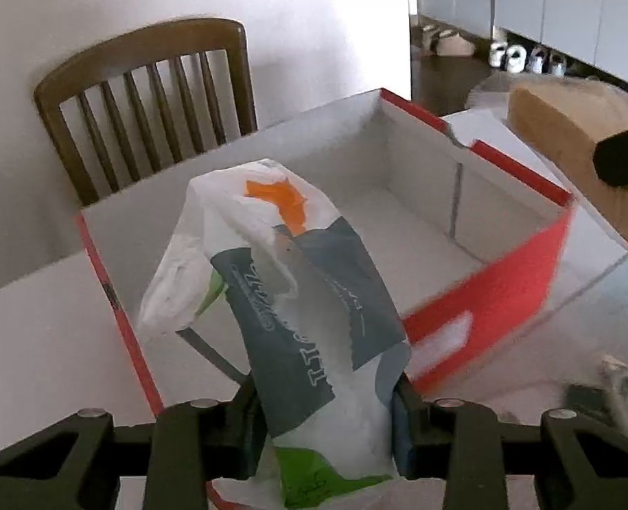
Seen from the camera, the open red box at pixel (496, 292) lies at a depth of 285 mm.
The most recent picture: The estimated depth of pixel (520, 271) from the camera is 289 mm.
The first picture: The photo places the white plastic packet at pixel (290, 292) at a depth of 113 mm.
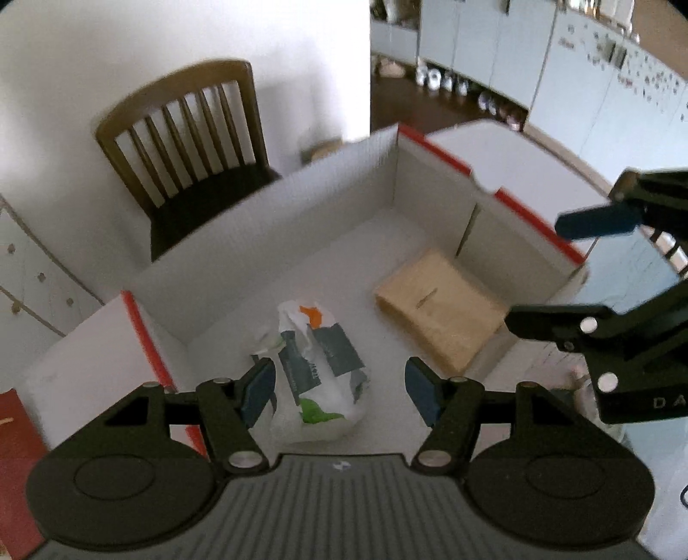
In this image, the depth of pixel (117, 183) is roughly 738 mm.
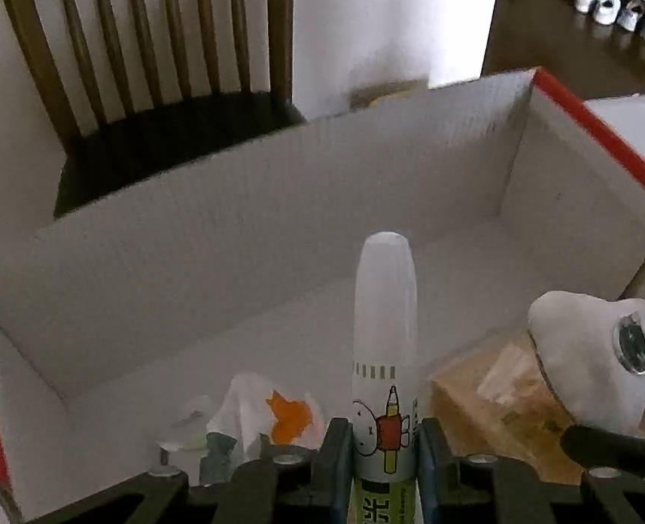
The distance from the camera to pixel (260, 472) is 97 mm.
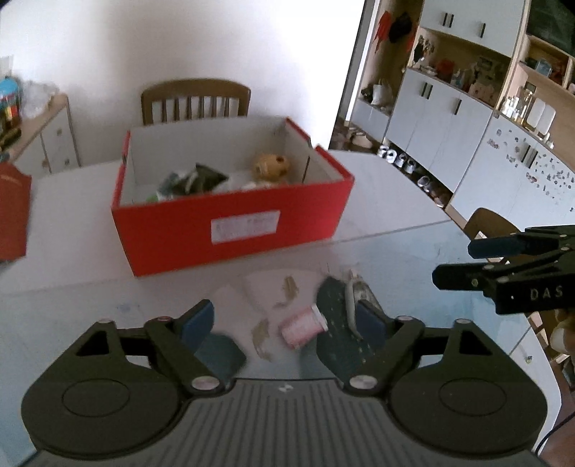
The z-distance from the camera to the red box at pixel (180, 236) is 273 mm.
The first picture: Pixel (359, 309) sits 117 mm from the camera.
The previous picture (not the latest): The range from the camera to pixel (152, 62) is 889 mm.
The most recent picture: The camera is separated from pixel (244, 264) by 337 mm.
